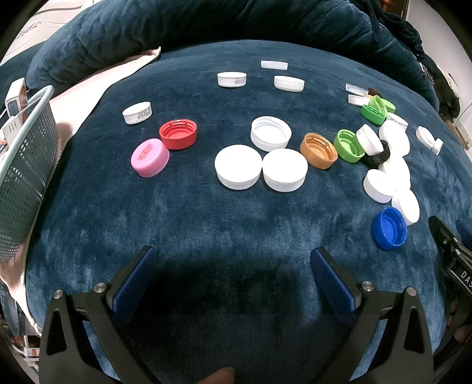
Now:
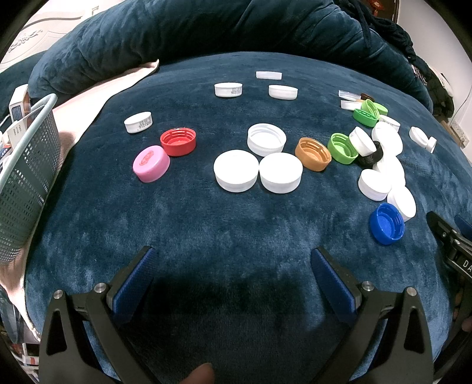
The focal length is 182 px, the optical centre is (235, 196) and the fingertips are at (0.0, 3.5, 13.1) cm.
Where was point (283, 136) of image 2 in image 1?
[288, 130]
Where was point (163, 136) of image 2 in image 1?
[163, 128]
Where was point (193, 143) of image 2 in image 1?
[193, 136]
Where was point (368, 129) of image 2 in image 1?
[375, 126]
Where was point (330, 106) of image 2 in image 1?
[337, 100]
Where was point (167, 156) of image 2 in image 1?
[167, 149]
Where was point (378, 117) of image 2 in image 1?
[386, 114]
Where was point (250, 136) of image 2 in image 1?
[254, 129]
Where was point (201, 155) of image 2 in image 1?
[202, 149]
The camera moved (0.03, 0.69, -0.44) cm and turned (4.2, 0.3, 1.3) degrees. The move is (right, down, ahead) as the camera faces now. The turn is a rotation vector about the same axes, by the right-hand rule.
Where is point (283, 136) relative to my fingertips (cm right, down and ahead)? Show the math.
Same point in image 1: (288, 130)
Lens distortion: small
Without the rotation = (288, 130) rotated by (-4.2, -0.3, -1.3) degrees = (284, 144)
Shift in y = 144 - 136 = 8 px, too small to triangulate
Depth ~ 14.2 cm
Right of the camera ~ 4.0 cm
Down from the camera ~ -5.0 cm
Offset = (right, down, depth) - fingertips = (4.0, -5.0, 14.2) - (0.0, 3.5, 13.1) = (4.0, -8.5, 1.1) cm
If I closed now, would that point be between the fingertips? no
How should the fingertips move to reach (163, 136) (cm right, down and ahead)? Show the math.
Same point in image 1: (163, 128)
Lens distortion: too large to triangulate
Depth ~ 13.7 cm
Right of the camera ~ -6.0 cm
Down from the camera ~ -5.0 cm
Offset = (right, down, depth) - fingertips = (-6.0, -5.0, 13.7) - (0.0, 3.5, 13.1) = (-6.0, -8.5, 0.6) cm
If I closed now, would that point be between the fingertips? no
